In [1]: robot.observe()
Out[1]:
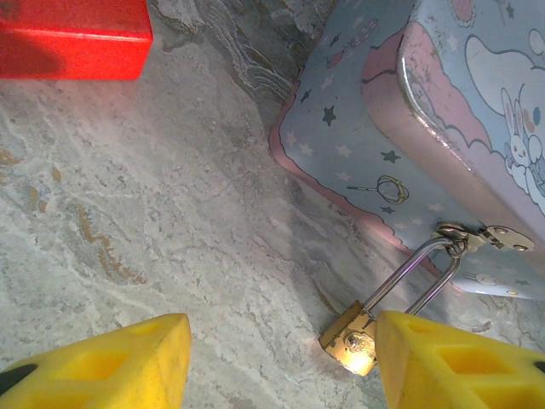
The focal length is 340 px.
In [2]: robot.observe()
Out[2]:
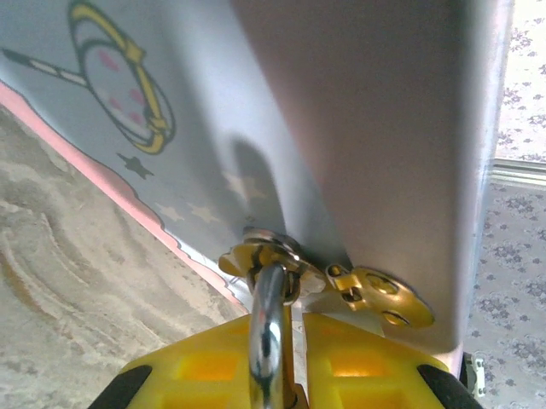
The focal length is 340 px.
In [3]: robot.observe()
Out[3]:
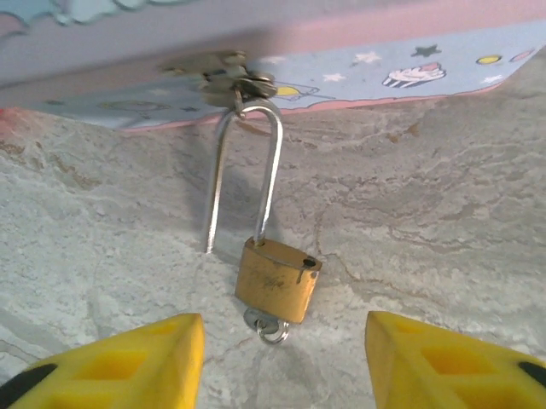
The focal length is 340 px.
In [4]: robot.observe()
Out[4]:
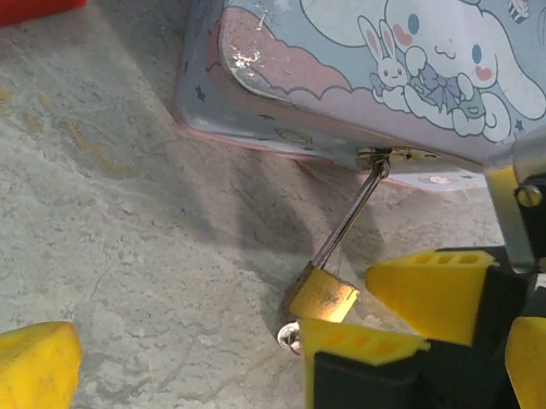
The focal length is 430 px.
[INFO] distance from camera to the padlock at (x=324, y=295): 199 millimetres.
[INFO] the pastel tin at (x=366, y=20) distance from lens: 145 millimetres.
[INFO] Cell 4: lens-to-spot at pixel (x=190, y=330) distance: 189 millimetres.
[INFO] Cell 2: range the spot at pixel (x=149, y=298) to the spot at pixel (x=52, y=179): 50 millimetres.
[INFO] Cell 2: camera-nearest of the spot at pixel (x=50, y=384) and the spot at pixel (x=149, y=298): The spot at pixel (x=50, y=384).
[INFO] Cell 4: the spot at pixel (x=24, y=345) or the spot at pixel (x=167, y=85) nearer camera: The spot at pixel (x=24, y=345).
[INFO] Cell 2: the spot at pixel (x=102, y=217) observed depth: 92 millimetres.
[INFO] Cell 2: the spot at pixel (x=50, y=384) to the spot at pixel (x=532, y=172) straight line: 863 millimetres.
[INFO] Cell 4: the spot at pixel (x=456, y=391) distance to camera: 116 millimetres.
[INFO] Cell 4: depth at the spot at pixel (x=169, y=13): 190 millimetres.
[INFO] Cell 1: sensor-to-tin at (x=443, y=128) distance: 93 millimetres.
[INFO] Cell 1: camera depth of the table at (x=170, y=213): 125 millimetres.
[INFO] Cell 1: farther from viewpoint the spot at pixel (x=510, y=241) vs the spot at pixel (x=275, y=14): The spot at pixel (x=275, y=14).
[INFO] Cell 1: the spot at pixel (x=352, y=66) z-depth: 108 millimetres.
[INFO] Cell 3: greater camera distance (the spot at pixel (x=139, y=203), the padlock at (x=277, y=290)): The spot at pixel (x=139, y=203).
